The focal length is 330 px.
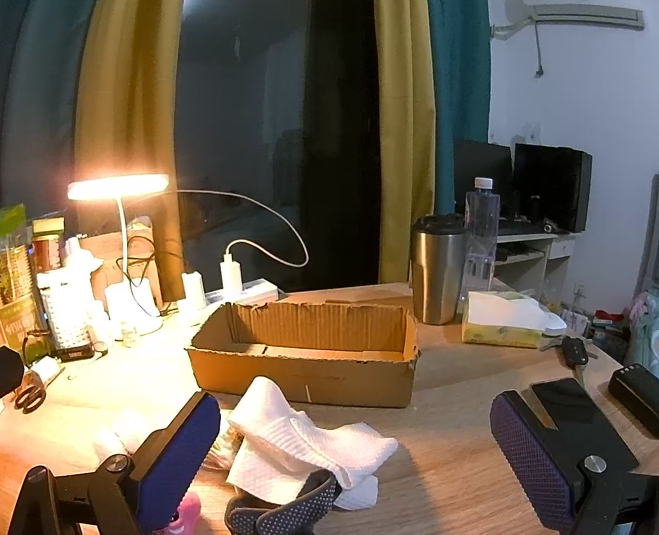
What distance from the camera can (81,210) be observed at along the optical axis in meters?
0.575

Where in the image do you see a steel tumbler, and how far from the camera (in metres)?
[438, 270], 0.480 metres

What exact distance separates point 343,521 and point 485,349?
32.4 centimetres

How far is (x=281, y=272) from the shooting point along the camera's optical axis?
1.111 meters

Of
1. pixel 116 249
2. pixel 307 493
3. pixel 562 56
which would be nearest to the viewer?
pixel 307 493

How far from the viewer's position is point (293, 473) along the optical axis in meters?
0.212

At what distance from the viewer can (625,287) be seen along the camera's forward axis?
1382 mm

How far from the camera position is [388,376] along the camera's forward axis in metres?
0.313

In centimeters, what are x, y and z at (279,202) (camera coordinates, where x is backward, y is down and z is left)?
(-109.2, -21.7, 16.6)

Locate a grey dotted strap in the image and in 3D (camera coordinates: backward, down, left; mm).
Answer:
[282, 529], at (-162, 165, 34)

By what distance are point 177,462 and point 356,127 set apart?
4.052 ft

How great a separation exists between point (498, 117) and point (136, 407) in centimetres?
222.5

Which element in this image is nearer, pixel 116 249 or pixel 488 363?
pixel 488 363

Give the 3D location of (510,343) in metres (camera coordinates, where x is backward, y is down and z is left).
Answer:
(-0.421, 0.107, -0.262)

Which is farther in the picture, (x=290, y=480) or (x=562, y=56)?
(x=562, y=56)

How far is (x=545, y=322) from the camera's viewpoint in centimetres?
39.7

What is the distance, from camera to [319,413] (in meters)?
0.334

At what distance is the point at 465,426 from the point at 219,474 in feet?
0.823

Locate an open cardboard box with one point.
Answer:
[306,354]

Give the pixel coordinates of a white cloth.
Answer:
[306, 443]

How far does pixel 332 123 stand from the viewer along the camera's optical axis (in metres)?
1.116
